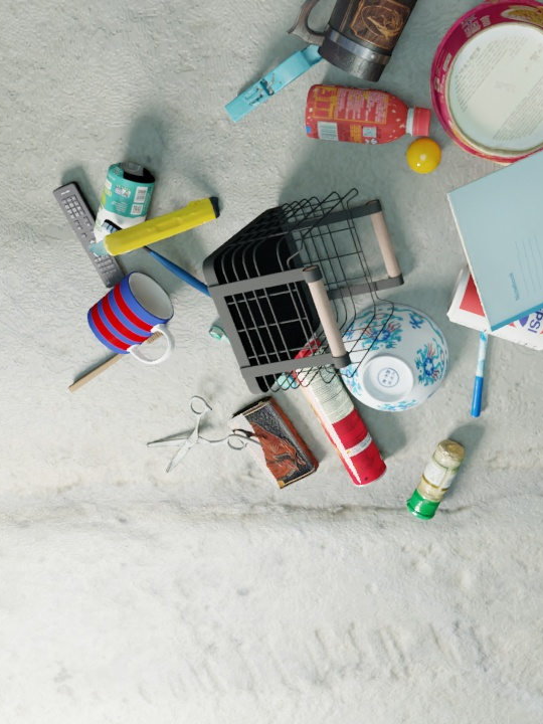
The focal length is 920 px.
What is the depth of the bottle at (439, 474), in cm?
123.1
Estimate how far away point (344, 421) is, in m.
1.170
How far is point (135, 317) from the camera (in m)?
1.114
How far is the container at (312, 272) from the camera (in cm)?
103.5
